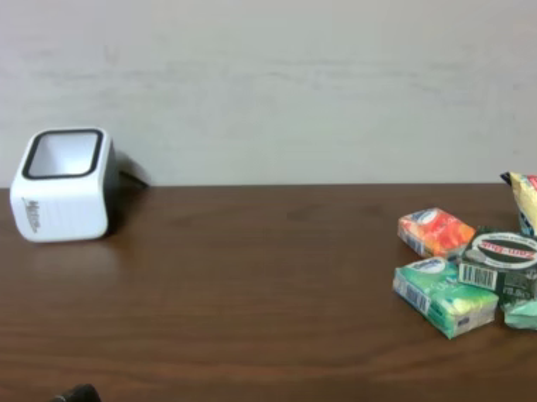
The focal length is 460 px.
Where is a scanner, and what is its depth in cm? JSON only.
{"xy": [60, 184], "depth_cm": 43.7}
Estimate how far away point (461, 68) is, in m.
0.541
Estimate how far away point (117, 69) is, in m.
0.514
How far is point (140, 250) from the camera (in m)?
0.466
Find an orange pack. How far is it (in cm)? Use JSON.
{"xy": [437, 232], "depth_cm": 45.3}
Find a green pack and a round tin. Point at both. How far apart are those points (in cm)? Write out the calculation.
Green pack: pixel (447, 299), depth ≈ 36.0 cm
Round tin: pixel (503, 260), depth ≈ 36.6 cm
Gap across the image ≈ 5.6 cm
Depth gap = 36.6 − 36.0 = 0.6 cm
Total distance = √(gap across the image² + depth gap²) = √(5.6² + 0.6²) = 5.6 cm
